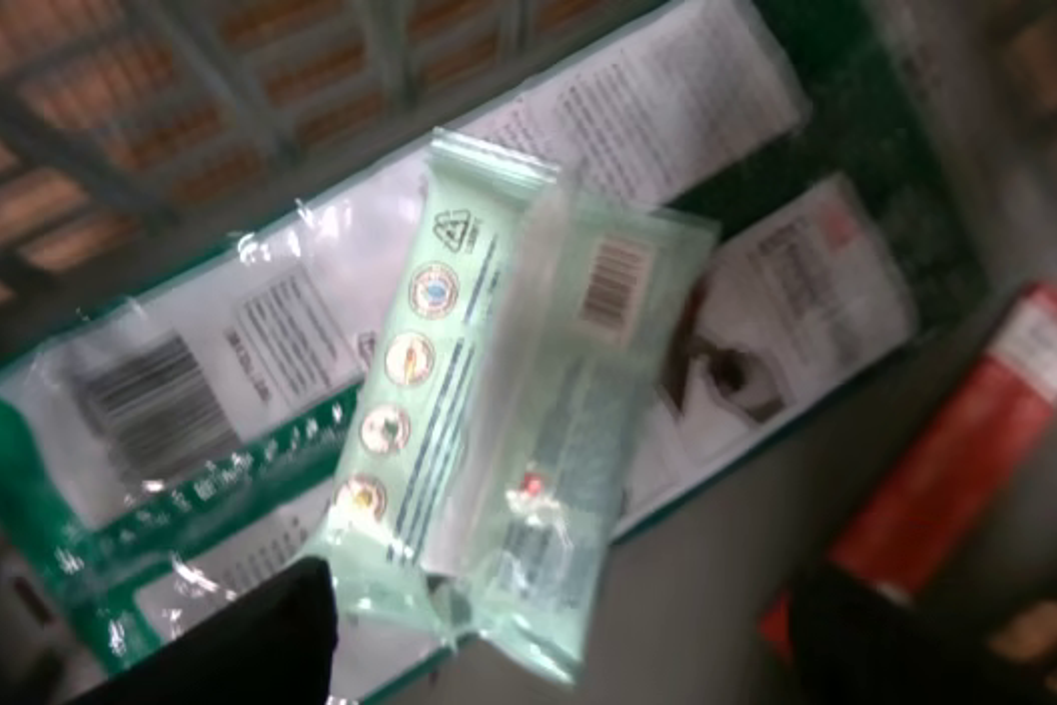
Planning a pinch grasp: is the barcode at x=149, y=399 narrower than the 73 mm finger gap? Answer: yep
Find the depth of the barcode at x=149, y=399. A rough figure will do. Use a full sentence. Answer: From the lens, the barcode at x=149, y=399 is about 179 mm away.
